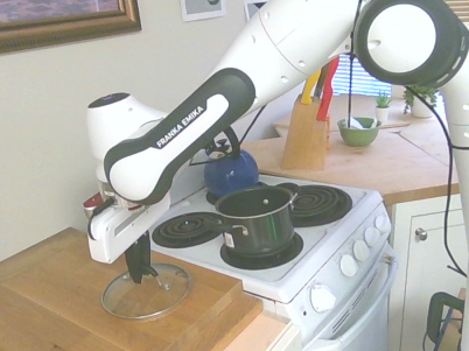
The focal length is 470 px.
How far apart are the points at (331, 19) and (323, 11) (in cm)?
1.4
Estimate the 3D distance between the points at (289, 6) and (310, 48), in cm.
5.6
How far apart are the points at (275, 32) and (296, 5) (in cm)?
4.0
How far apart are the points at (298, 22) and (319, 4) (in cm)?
3.2
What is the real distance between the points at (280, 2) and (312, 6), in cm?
4.5
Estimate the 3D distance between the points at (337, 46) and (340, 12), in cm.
4.5
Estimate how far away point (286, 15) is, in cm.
57.4
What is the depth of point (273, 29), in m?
0.58
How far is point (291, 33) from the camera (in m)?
0.58
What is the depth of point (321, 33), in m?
0.57
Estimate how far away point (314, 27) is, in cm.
56.8
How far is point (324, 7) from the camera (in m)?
0.56
